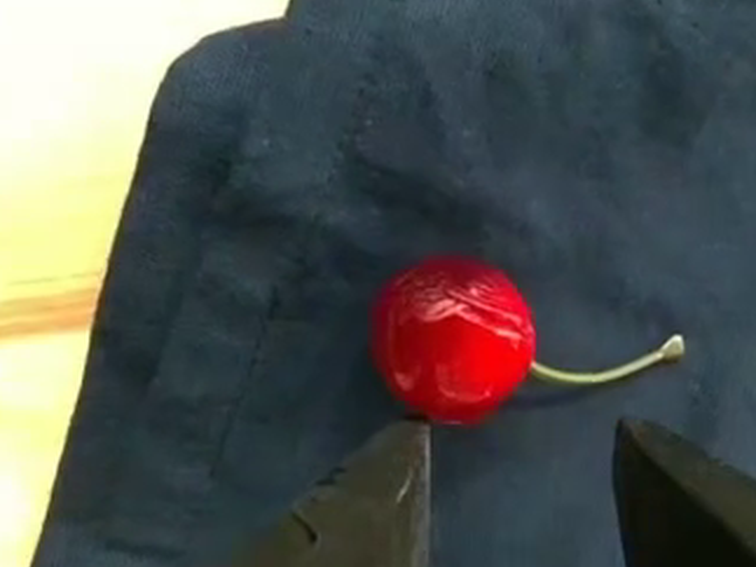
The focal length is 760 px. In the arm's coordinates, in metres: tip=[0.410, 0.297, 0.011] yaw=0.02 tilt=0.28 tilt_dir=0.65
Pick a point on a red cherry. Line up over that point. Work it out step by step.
Red cherry: pixel (455, 340)
Spot straight below the gripper: (518, 435)
Error right in the picture ≈ -0.013 m
Error up in the picture ≈ 0.018 m
Picture right, in the arm's axes = (cos(yaw), sin(yaw)) = (cos(0.02), sin(0.02)) = (1.000, 0.020)
Picture up, in the arm's axes = (-sin(yaw), cos(yaw)) = (-0.020, 1.000)
Move = error right * picture right + error up * picture up = -0.013 * (1.000, 0.020) + 0.018 * (-0.020, 1.000) = (-0.013, 0.018) m
Target = tip + move = (0.410, 0.297) + (-0.013, 0.018) = (0.397, 0.315) m
Distance to move = sqrt((-0.013)^2 + 0.018^2) = 0.022 m
Lined up before moving (within 0.02 m)? 0.022 >= 0.02, so no
